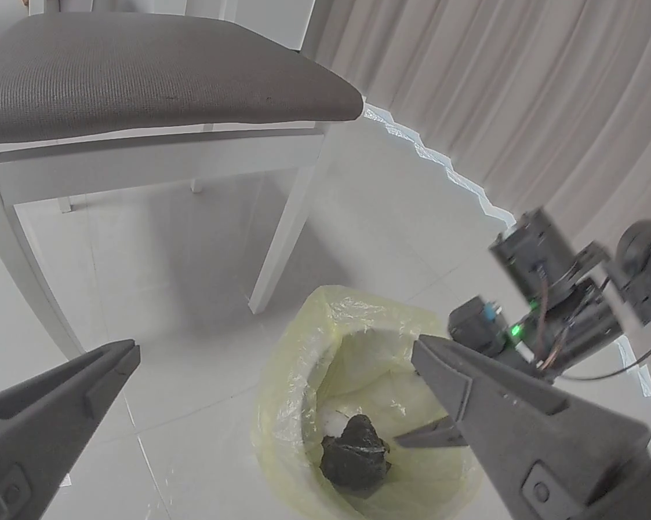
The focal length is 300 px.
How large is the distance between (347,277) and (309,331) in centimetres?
41.8

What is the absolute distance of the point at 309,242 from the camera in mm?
762

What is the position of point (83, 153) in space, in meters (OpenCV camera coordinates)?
(-0.171, -0.070, 0.159)

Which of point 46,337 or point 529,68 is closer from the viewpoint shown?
point 46,337

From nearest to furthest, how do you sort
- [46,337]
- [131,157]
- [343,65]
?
[131,157], [46,337], [343,65]

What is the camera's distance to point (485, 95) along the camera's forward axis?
120.2cm

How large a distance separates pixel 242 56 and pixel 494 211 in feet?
4.447

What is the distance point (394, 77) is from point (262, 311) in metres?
1.487

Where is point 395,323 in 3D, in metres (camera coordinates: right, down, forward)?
(0.083, 0.077, 0.365)

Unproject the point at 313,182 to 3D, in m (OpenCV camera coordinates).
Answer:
(-0.013, -0.094, 0.357)

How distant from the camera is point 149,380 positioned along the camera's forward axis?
0.426 metres

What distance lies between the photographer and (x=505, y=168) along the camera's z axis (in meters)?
1.239

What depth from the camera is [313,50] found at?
1.771 meters

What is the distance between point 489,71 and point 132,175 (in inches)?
59.86

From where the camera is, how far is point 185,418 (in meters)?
0.418

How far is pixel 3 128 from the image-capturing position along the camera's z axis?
0.323ft

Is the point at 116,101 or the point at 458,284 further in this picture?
the point at 458,284

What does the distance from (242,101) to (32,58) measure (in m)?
0.182

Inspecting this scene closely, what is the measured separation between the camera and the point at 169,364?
0.455m

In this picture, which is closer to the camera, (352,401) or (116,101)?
(116,101)

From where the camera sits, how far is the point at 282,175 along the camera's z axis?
906 millimetres

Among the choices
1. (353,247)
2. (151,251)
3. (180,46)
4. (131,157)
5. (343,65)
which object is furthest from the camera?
(343,65)

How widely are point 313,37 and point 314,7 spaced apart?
22.3cm
